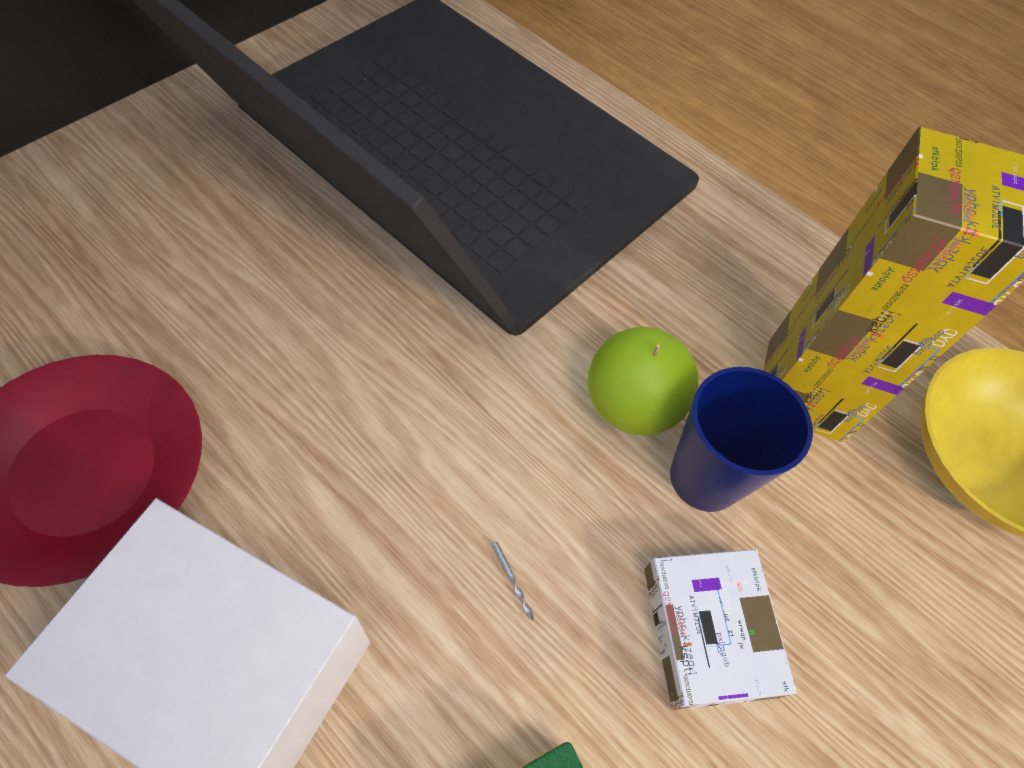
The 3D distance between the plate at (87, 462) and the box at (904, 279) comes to 0.51 meters.
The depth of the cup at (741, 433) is 0.49 meters.
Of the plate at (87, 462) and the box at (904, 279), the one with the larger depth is the plate.
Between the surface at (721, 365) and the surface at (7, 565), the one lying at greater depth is the surface at (721, 365).
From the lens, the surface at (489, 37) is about 0.71 meters away.
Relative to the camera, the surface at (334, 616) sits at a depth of 0.37 meters.
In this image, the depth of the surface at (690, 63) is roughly 1.73 meters.
